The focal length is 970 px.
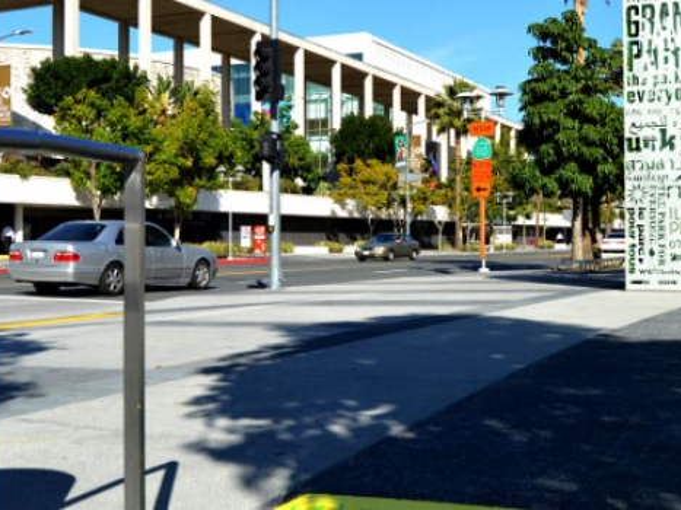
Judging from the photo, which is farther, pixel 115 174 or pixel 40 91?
pixel 40 91

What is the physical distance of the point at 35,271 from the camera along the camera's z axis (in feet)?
59.2

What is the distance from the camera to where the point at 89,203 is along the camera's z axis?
49.2 m

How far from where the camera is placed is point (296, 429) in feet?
17.9

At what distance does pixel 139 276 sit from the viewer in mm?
2825

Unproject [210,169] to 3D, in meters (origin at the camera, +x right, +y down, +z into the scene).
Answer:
(-6.88, -4.53, 51.65)

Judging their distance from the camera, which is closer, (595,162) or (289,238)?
(595,162)

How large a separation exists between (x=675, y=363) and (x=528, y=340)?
81.5 inches

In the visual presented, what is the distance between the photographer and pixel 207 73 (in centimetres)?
6156

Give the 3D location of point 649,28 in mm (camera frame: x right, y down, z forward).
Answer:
(5718, -4195, 17683)

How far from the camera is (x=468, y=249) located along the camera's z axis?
73.8 meters

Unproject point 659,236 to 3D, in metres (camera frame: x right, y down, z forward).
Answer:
(5.83, -0.33, 17.46)

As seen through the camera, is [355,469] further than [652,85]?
No

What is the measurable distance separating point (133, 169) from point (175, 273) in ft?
57.2

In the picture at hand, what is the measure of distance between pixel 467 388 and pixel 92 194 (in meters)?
43.8

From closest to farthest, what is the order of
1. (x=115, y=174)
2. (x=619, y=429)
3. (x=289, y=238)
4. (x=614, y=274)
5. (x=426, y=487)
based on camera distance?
(x=426, y=487) < (x=619, y=429) < (x=614, y=274) < (x=115, y=174) < (x=289, y=238)

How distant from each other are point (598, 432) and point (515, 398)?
3.54 feet

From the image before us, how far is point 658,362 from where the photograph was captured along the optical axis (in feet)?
25.5

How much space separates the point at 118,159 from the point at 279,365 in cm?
546

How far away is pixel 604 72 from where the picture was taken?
29304 millimetres

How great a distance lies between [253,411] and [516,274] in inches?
830

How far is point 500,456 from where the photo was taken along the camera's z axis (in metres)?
4.69

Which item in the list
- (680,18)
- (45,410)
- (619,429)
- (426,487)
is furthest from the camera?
(680,18)
